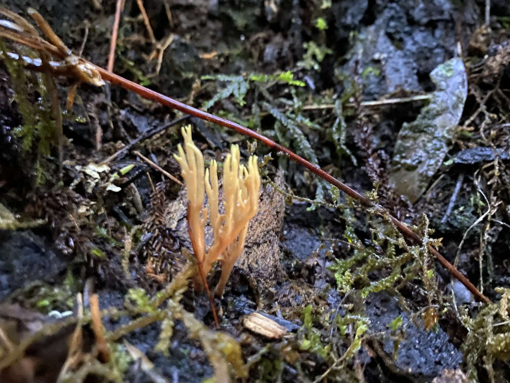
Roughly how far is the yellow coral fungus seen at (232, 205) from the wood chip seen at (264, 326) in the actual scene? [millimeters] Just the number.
32
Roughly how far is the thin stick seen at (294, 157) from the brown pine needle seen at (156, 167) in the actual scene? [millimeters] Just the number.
47
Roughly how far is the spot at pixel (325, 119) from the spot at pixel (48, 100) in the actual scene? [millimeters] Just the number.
108
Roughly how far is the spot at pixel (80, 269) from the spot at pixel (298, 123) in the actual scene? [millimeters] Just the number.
105
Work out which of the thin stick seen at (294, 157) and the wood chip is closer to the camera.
wood chip
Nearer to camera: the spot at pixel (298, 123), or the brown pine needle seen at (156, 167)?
brown pine needle seen at (156, 167)
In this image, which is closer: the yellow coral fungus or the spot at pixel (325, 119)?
yellow coral fungus
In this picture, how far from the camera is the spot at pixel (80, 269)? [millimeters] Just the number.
127
